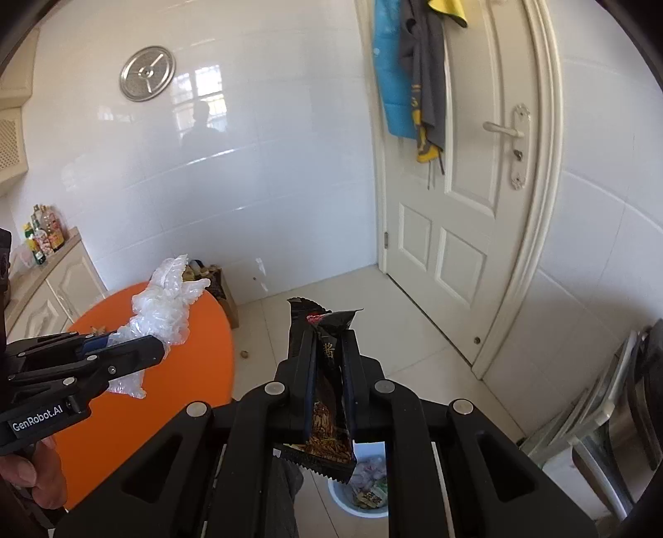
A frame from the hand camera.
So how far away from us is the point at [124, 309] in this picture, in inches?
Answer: That's 18.6 in.
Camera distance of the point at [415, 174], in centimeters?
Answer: I'd say 105.6 cm.
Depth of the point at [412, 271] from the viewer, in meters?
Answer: It's about 1.362 m away.
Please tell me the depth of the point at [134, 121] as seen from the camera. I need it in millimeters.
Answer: 810 mm from the camera.
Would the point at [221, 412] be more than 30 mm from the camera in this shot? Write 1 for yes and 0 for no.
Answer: 1
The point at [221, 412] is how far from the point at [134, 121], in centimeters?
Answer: I get 139.3 cm.
